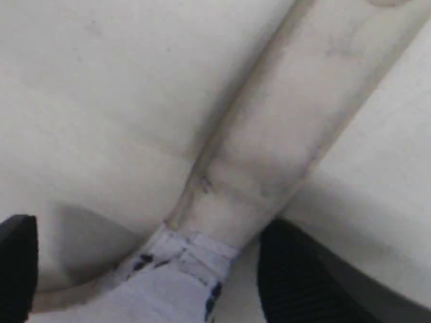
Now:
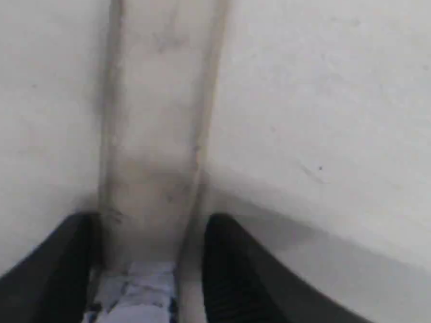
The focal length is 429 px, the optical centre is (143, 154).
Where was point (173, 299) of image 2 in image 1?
moved
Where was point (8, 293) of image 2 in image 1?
on the gripper
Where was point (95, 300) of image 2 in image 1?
moved
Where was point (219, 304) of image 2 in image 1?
on the gripper
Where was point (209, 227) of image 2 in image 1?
on the gripper
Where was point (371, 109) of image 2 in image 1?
out of view
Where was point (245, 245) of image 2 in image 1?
on the gripper
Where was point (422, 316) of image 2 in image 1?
out of view
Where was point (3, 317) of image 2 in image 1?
on the gripper
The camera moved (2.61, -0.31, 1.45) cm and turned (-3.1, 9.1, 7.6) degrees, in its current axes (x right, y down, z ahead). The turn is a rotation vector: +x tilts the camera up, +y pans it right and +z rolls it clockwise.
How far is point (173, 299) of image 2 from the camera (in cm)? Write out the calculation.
Match in image 1: it moved, so can't triangulate
Depth by eye: about 11.0 cm
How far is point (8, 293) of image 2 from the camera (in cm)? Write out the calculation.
Match in image 1: it moves with the camera, so can't triangulate
Depth by eye: about 7.6 cm
